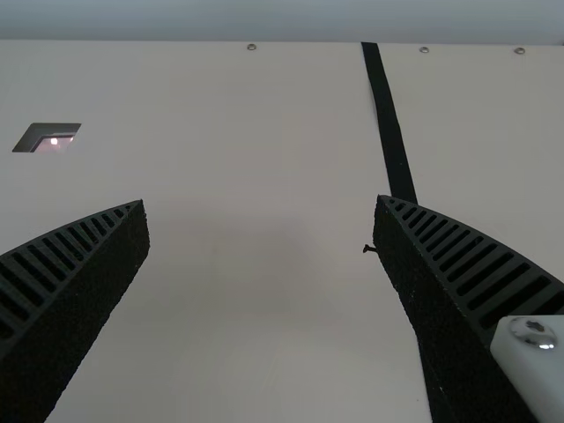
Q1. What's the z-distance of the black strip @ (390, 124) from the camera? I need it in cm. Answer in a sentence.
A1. The image puts the black strip @ (390, 124) at a depth of 40.7 centimeters.

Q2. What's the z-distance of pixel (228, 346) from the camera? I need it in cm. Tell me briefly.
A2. The image puts pixel (228, 346) at a depth of 25.8 centimeters.

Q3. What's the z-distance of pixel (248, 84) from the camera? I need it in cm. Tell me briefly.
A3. The image puts pixel (248, 84) at a depth of 46.1 centimeters.

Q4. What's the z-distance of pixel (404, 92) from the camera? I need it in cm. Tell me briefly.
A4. The image puts pixel (404, 92) at a depth of 44.7 centimeters.

